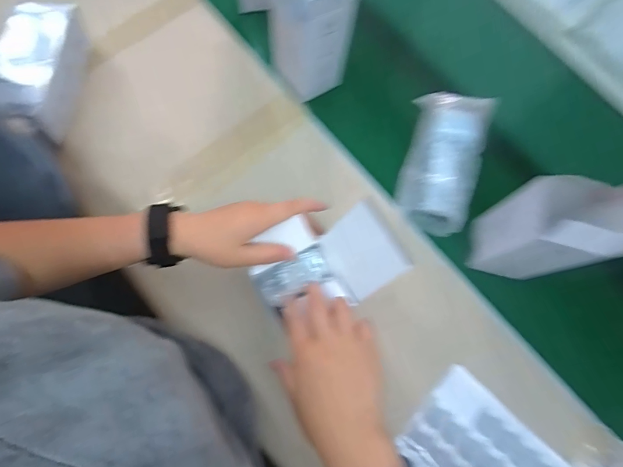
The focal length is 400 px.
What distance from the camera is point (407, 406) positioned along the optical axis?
0.49 m

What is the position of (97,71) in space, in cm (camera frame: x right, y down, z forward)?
(-31.8, -24.1, 59.5)

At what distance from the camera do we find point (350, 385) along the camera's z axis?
0.30m

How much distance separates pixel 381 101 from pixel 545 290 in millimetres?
581

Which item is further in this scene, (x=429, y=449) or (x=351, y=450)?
(x=429, y=449)

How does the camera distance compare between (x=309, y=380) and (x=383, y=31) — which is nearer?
(x=309, y=380)

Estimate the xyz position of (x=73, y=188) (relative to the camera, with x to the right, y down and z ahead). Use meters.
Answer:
(-0.328, -0.062, 0.552)

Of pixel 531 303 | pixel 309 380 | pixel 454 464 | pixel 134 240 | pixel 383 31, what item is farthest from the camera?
pixel 383 31

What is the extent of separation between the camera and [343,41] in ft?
1.72

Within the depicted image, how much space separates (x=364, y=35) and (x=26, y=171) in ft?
2.33

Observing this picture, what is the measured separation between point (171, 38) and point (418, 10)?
0.52 m

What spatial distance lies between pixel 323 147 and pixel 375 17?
1.474 ft

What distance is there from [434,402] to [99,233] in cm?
43.1

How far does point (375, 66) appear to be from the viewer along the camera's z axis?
93.0cm

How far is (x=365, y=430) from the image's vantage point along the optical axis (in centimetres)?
27.8

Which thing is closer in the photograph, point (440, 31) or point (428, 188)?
point (428, 188)

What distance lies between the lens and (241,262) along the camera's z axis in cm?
36.0

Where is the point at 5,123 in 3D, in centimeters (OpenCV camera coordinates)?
(-32.3, -11.6, 42.2)

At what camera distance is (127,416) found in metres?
0.20

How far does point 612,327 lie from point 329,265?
55.5 cm

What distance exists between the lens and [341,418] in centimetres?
28.7

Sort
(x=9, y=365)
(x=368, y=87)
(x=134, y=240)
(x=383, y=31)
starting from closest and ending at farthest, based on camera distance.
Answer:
(x=9, y=365) < (x=134, y=240) < (x=383, y=31) < (x=368, y=87)

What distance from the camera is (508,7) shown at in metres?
0.81
